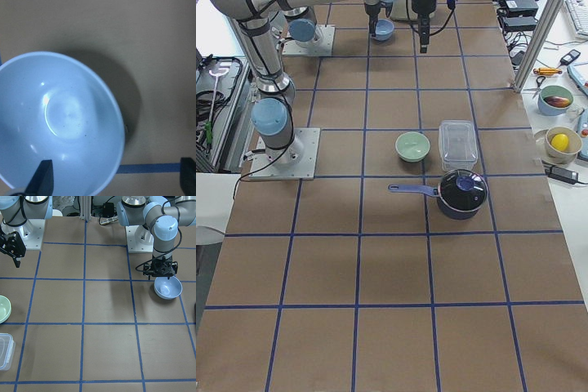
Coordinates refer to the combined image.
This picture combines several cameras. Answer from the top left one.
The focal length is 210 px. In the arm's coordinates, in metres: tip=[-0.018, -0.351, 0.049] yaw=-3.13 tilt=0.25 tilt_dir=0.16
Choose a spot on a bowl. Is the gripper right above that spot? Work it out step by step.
Bowl: at (52, 123)
Where the gripper would land: (124, 136)
Gap right in the image ~ -0.078 m
Gap up in the image ~ 0.011 m
Image right, in the arm's axes = (cos(yaw), sin(yaw)) = (cos(-3.13), sin(-3.13)) = (-1.000, -0.012)
Image up, in the arm's axes = (-sin(yaw), cos(yaw)) = (0.012, -1.000)
Move = gap right * image right + gap up * image up = -0.078 * (-1.000, -0.012) + 0.011 * (0.012, -1.000) = (0.078, -0.010) m
New position = tip + move = (-0.018, -0.351) + (0.078, -0.010) = (0.060, -0.361) m
Length of the move = sqrt(0.078**2 + (-0.010)**2) = 0.079 m
Lined up (within 0.02 m)? 0.079 >= 0.02, so no
